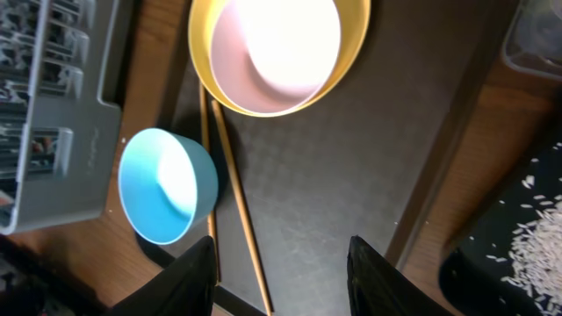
1. What two moves in the plane at right angles to the fingers would put the TCP in line with the yellow plate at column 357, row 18?
A) 0.067 m to the left, then 0.078 m up B) 0.067 m to the left, then 0.078 m down C) 0.067 m to the right, then 0.078 m down D) 0.067 m to the right, then 0.078 m up
D
2. Is the light blue cup to your left, gripper-wise?
A) No B) Yes
B
3. Robot self-check: advance 0.5 m in gripper direction; still short of the light blue cup?
A) No B) Yes
A
4. How far away from the viewer does the yellow plate sit?
A) 0.359 m B) 0.245 m
B
